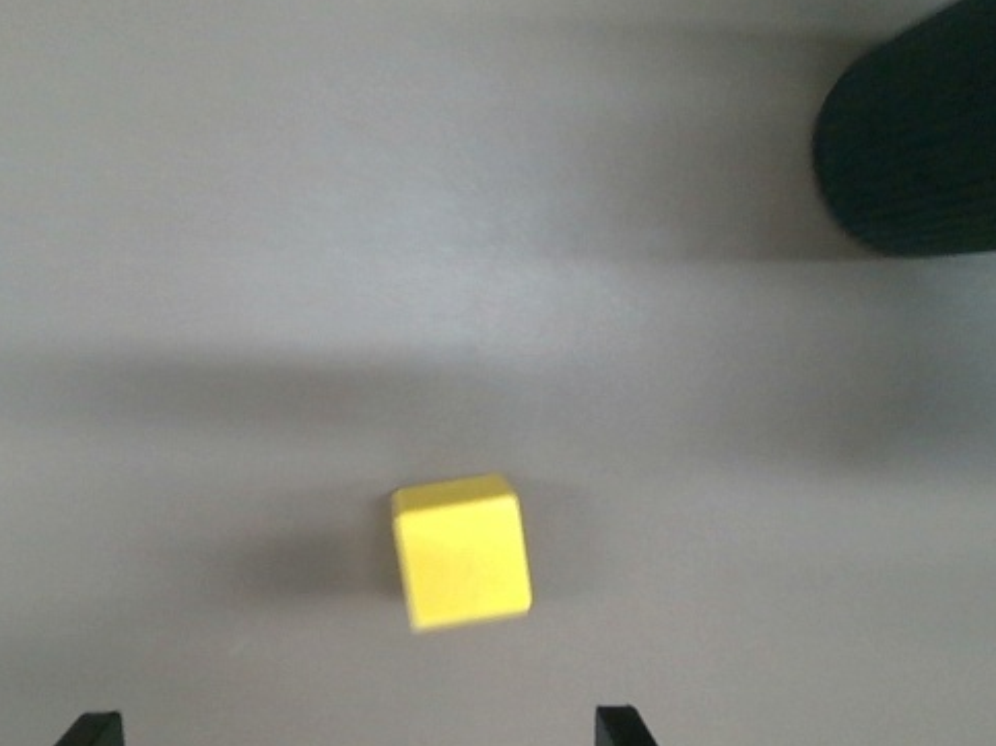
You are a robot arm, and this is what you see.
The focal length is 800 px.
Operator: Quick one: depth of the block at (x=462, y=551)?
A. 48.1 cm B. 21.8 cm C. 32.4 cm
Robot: C
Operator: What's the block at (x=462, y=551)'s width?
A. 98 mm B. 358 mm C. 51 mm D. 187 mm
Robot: C
